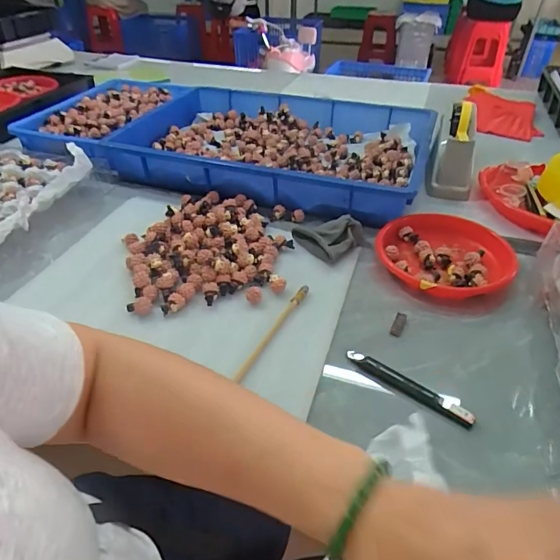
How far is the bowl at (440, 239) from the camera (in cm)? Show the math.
Edges: (374, 241), (518, 271)
Actual span parallel to the image plane ≈ 20.4 cm
Span in the image = √((518 - 374)² + (271 - 241)²) = 147 px
Focal length ≈ 420 px
Depth = focal length · actual span / span in the image = 420 · 20.4 / 147 = 58.3 cm
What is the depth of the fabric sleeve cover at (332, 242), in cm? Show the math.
Edges: (294, 240), (361, 225)
Actual span parallel to the image plane ≈ 10.0 cm
Span in the image = √((361 - 294)² + (240 - 225)²) = 69 px
Depth = focal length · actual span / span in the image = 420 · 10.0 / 69 = 60.9 cm
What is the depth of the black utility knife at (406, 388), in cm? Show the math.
Edges: (346, 352), (475, 420)
Actual span parallel to the image plane ≈ 15.0 cm
Span in the image = √((475 - 346)² + (420 - 352)²) = 146 px
Depth = focal length · actual span / span in the image = 420 · 15.0 / 146 = 43.2 cm
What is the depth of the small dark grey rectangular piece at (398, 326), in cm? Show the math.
Edges: (403, 313), (393, 336)
Actual span parallel to the image plane ≈ 3.0 cm
Span in the image = √((403 - 393)² + (336 - 313)²) = 25 px
Depth = focal length · actual span / span in the image = 420 · 3.0 / 25 = 50.4 cm
